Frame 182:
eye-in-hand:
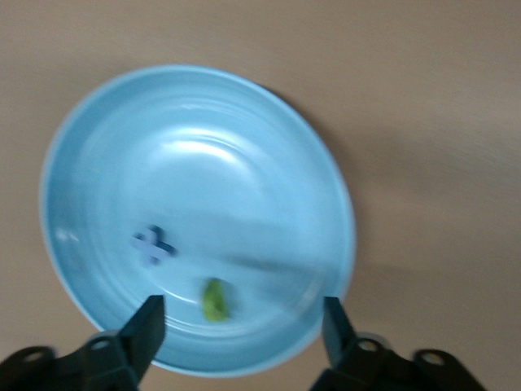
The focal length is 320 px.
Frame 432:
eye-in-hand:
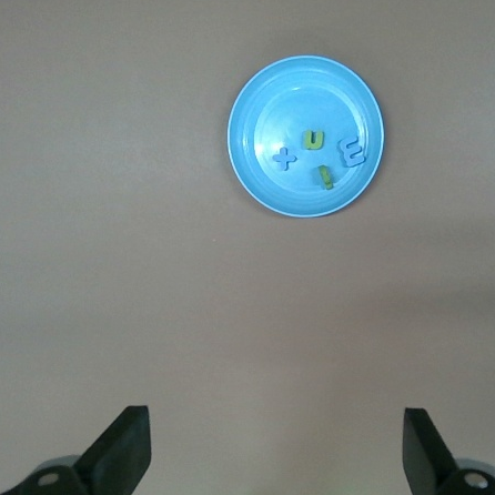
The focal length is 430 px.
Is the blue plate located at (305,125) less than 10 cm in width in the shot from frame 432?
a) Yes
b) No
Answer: b
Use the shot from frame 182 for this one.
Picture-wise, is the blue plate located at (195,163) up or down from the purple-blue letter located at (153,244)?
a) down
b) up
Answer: b
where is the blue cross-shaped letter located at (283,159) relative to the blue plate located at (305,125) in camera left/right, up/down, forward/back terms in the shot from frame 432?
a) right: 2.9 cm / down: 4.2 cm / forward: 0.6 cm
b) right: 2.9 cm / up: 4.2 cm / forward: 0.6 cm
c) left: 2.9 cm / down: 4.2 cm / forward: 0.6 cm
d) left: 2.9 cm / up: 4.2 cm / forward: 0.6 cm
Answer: c
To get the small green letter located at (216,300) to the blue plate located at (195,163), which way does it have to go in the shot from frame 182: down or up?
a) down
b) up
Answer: b
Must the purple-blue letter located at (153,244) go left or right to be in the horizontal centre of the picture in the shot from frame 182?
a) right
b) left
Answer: a
